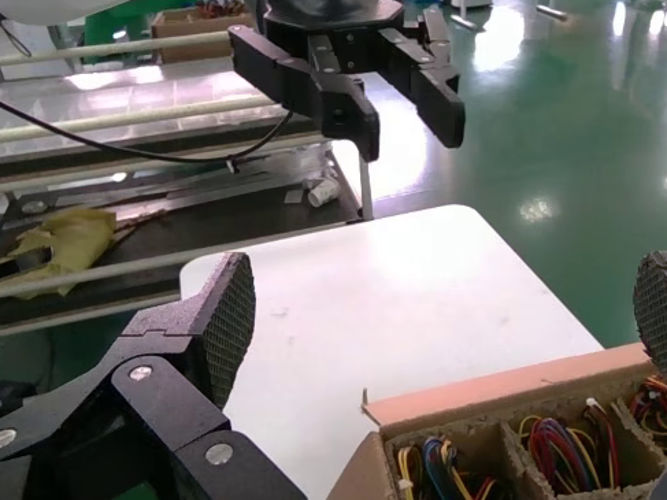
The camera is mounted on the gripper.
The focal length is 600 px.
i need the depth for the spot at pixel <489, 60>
Looks like 4.50 m.
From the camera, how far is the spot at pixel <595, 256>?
2.34 m, roughly.
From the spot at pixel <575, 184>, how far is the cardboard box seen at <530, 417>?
I'd say 2.63 m.
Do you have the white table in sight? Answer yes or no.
Yes.
